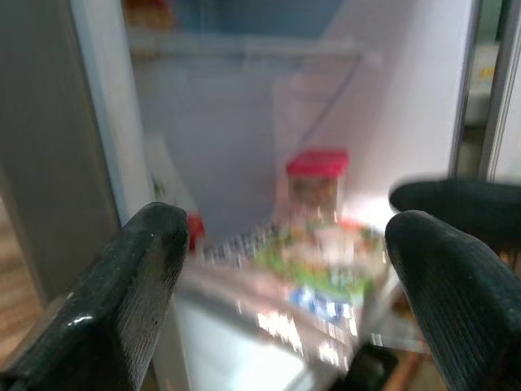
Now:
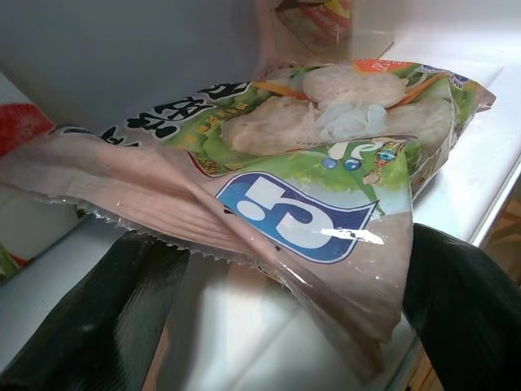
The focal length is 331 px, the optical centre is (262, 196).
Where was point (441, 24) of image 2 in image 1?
[374, 193]
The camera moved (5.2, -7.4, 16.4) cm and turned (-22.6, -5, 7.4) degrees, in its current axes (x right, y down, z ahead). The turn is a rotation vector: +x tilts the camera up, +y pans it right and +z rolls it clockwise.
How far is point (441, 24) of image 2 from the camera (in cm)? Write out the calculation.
In image 1: (374, 193)
Lens distortion: small
With the camera's turn undone = (374, 193) rotated by (22.6, 5, -7.4) degrees = (410, 33)
Disparity in x = 410 - 441 = -31 px
Pixels from centre = 410 - 262 = 148 px
Depth = (focal length * move right - pixels from centre * move ahead) / disparity = (331 * 5.2 - 148 * 16.4) / (-31) = (1721.2 - 2427.2) / (-31) = -706 / (-31) = 22.8 cm
